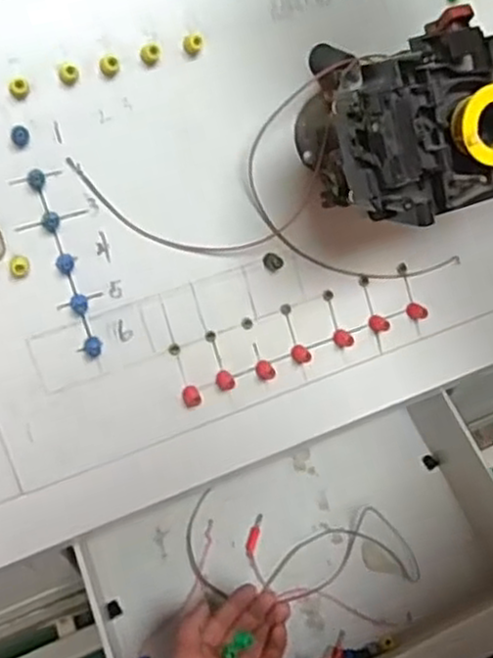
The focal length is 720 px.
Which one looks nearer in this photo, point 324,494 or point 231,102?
point 231,102

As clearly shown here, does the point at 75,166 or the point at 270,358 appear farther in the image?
the point at 270,358

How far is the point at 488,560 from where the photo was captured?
0.76m

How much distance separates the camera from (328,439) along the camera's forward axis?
807 millimetres

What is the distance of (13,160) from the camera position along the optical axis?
52.2cm

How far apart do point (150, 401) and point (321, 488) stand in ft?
0.88

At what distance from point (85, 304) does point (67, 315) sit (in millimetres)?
17

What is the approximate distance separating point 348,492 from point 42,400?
1.183 ft

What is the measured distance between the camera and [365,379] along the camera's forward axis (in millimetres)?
790

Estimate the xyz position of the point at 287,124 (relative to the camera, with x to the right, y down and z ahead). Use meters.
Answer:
(0.033, -0.165, 0.566)

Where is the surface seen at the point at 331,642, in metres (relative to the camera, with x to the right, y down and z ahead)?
(0.083, 0.302, 0.723)

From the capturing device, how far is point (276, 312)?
24.05 inches

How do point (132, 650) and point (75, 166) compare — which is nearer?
point (75, 166)

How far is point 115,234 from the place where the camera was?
558mm

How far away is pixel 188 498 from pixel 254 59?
1.492ft

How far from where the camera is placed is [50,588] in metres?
0.78

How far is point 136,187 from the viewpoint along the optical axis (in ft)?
1.82

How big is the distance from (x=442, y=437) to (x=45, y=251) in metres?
0.49

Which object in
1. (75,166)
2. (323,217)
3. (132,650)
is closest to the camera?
(75,166)

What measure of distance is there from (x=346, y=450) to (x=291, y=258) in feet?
0.94

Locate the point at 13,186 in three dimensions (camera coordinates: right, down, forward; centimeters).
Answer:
(-17.1, -10.6, 52.6)

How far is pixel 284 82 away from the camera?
1.865 feet

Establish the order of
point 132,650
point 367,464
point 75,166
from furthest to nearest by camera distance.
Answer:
point 367,464
point 132,650
point 75,166
